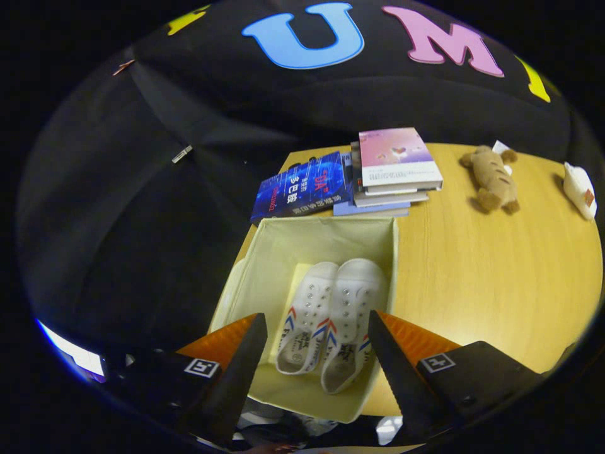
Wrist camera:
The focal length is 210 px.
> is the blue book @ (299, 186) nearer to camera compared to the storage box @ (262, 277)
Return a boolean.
False
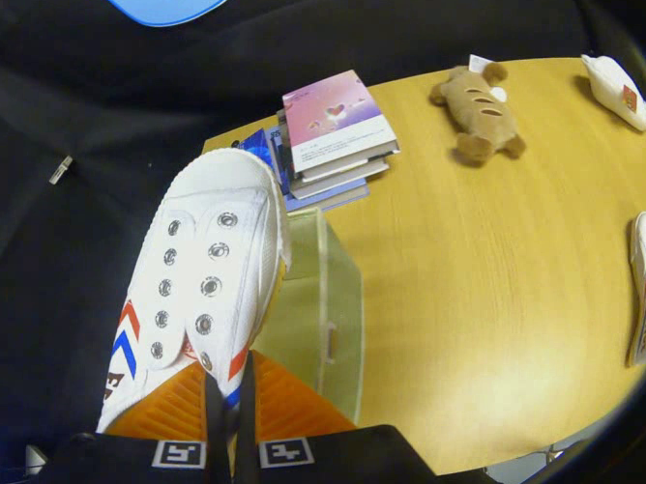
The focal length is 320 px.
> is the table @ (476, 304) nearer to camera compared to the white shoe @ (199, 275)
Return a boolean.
False
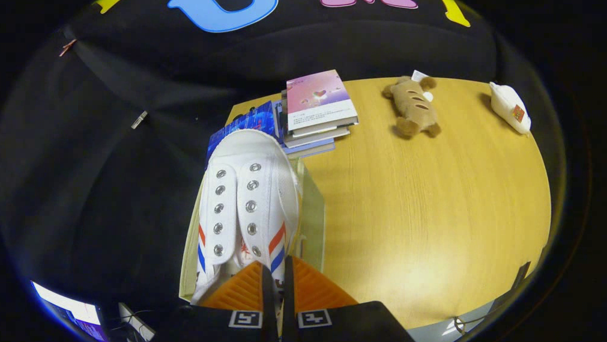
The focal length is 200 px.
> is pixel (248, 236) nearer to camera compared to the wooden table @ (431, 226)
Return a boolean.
True
